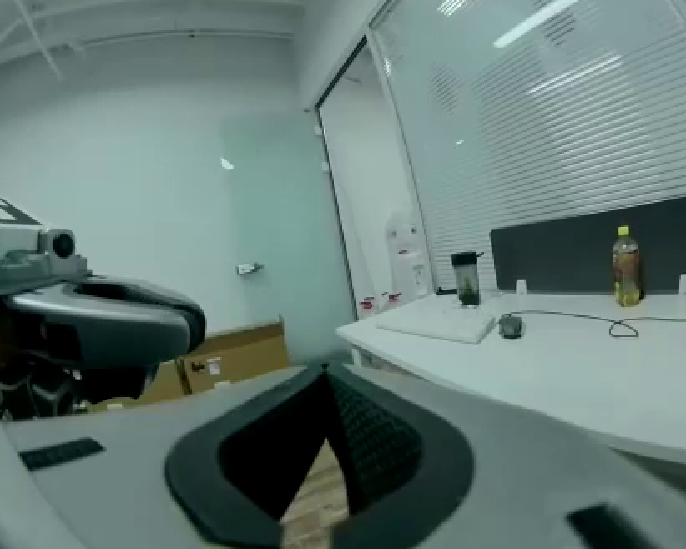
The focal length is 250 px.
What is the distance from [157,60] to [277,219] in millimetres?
2021

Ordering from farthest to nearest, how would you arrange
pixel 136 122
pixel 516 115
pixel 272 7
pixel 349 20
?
pixel 272 7
pixel 136 122
pixel 349 20
pixel 516 115

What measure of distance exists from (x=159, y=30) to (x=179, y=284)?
2.49 metres

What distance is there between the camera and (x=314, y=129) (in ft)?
6.80

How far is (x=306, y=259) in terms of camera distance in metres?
2.08

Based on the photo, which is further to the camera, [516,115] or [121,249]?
[121,249]

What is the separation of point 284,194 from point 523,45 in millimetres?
1850

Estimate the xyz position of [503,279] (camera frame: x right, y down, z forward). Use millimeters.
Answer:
(628, 33, 912)

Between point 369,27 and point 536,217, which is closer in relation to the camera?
point 536,217

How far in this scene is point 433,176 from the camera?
1133 mm

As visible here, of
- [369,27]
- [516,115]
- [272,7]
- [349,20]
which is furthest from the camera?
[272,7]

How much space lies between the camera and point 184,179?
1.71 meters

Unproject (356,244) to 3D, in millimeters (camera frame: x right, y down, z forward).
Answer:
(135, -297, 2483)

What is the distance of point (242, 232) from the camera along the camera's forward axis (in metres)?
1.91

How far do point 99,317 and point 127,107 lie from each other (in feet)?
8.74

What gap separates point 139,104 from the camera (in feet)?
4.88

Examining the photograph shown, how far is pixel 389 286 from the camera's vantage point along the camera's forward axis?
8.587ft

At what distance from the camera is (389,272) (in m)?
2.62

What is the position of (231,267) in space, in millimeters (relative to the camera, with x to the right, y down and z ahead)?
(-890, -40, 1891)

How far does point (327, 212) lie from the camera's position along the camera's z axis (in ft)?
6.99

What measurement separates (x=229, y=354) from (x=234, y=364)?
0.07 meters

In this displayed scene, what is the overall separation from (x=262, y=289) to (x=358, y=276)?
0.92 meters
